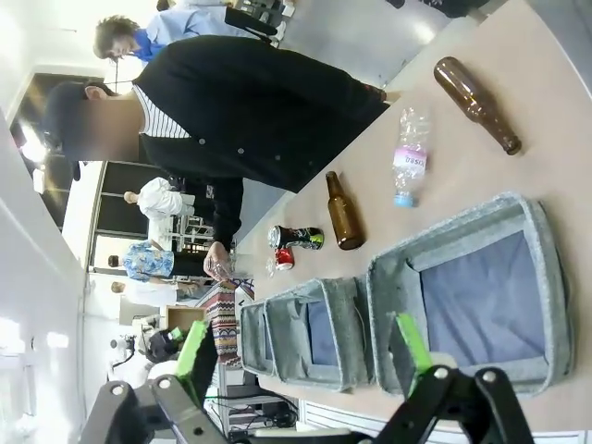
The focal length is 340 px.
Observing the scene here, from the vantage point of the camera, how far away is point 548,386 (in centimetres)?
23.3

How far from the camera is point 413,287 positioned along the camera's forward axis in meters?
0.525

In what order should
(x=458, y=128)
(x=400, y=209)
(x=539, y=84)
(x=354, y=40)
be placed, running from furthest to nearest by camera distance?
(x=354, y=40) → (x=400, y=209) → (x=458, y=128) → (x=539, y=84)

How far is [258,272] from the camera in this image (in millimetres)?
1233

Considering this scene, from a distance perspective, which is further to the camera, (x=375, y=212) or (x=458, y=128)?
(x=375, y=212)

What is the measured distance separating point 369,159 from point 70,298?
200.74 inches

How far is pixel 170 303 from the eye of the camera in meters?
4.549

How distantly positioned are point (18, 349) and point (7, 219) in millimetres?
1223

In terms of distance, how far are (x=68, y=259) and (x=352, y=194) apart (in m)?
4.863

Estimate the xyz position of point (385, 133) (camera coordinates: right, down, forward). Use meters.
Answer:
(0.180, -0.193, 0.643)

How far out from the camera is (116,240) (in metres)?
5.653

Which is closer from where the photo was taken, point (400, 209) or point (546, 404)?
point (546, 404)

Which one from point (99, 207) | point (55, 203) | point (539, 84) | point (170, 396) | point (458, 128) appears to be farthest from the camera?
point (99, 207)

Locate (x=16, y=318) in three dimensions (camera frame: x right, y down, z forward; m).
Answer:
(-2.616, 0.839, 2.250)

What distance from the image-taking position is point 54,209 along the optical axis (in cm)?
483.7

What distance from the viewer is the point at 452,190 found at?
0.479m

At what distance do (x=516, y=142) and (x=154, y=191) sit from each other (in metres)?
4.389

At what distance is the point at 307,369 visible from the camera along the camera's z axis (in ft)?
2.605

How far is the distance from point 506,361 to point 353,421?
450mm

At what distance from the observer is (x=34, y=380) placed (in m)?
2.457

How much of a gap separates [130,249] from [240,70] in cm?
382.1

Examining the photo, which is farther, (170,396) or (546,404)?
(546,404)

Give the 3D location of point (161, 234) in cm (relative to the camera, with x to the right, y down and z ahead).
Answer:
(-191.7, 8.1, 450.3)
